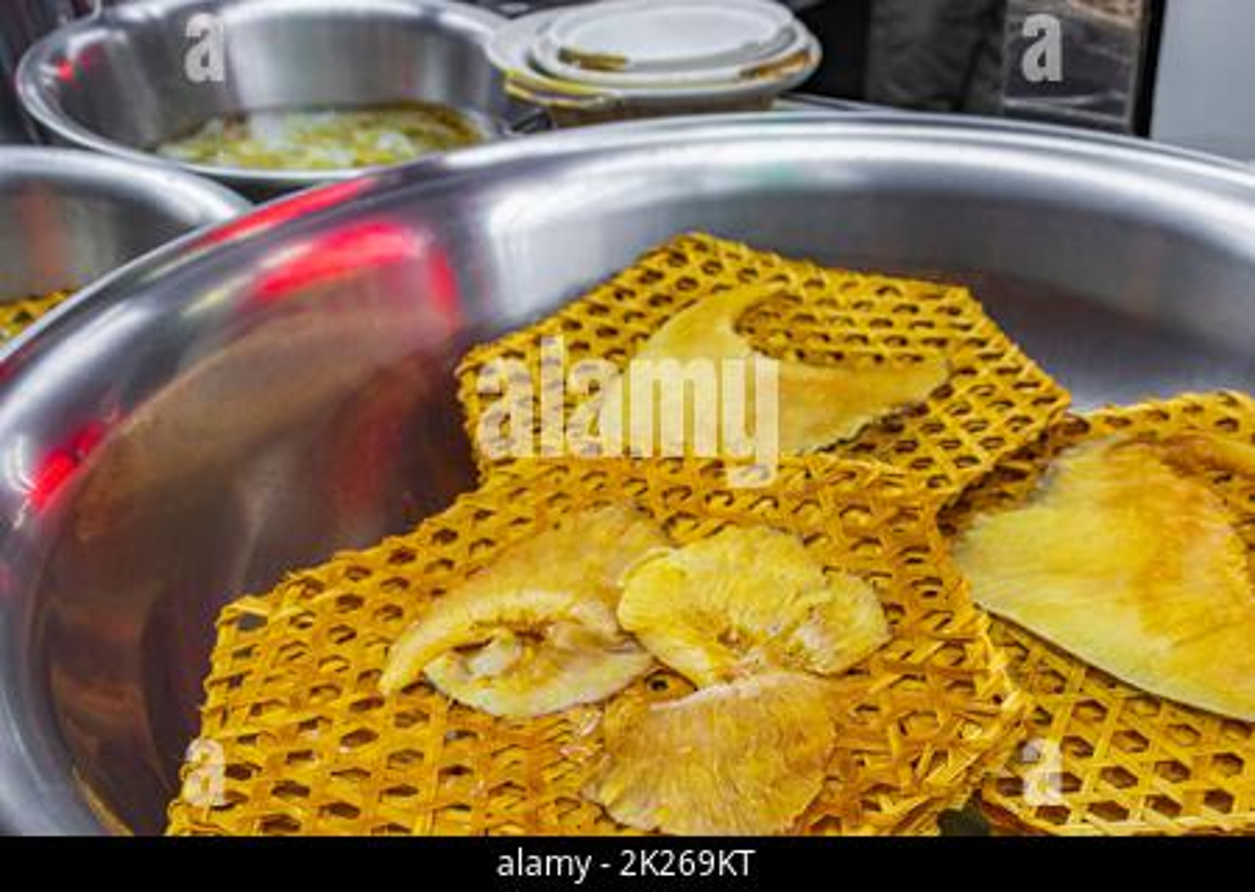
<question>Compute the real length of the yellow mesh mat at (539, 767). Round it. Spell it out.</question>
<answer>Twenty-nine centimetres.</answer>
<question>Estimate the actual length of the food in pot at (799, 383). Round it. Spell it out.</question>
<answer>Fourteen centimetres.</answer>
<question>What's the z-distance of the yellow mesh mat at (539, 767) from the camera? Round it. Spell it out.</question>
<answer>Seventy-four centimetres.</answer>
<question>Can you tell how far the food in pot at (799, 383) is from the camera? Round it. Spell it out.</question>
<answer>Ninety-one centimetres.</answer>
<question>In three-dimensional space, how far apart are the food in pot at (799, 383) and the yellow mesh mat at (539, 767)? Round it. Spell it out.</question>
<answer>Twenty-five centimetres.</answer>
